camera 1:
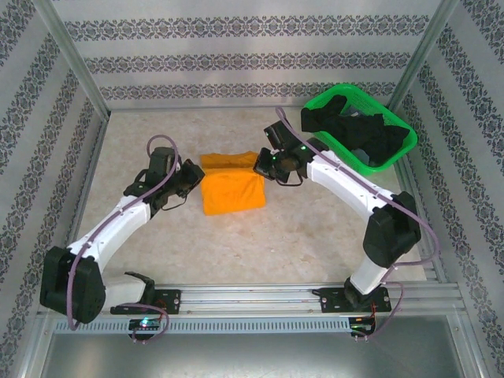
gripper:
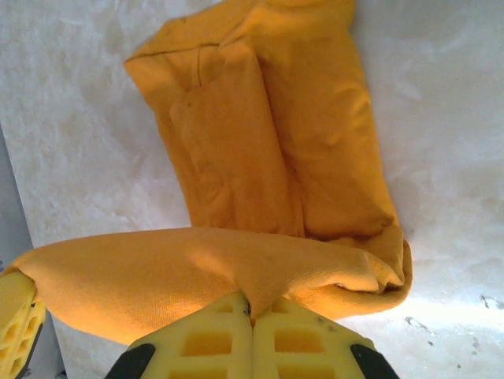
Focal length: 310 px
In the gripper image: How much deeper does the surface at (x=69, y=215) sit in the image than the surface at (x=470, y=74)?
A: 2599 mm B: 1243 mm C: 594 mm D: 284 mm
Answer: D
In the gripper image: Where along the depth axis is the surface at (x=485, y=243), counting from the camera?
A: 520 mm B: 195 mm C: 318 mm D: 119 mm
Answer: B
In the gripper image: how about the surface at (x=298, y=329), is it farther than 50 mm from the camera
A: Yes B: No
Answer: A
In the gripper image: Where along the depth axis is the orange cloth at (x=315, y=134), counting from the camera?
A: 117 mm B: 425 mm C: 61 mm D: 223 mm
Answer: D
